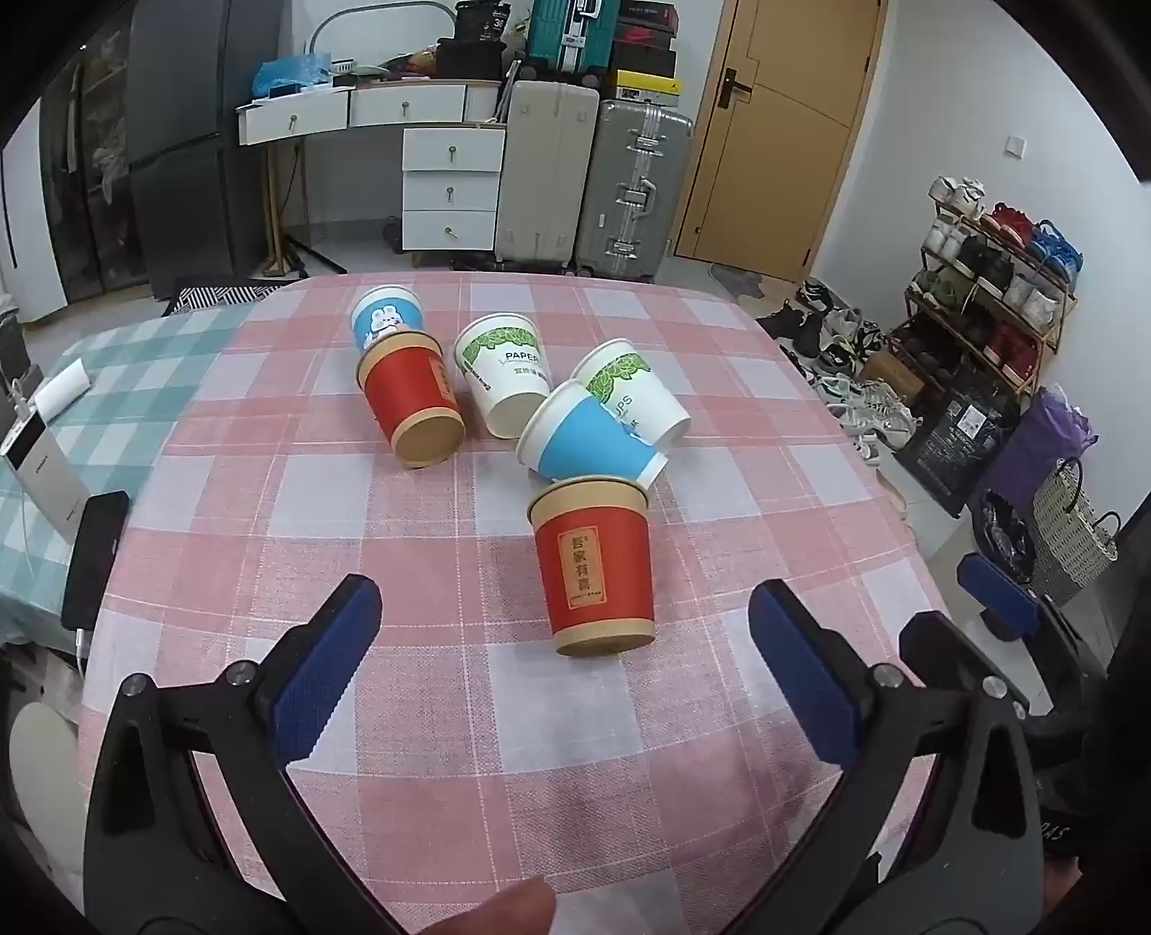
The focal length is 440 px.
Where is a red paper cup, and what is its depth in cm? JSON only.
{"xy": [589, 523], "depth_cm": 22.4}
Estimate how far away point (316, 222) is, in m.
1.62
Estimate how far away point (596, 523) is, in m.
0.22
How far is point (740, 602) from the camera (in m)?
0.27
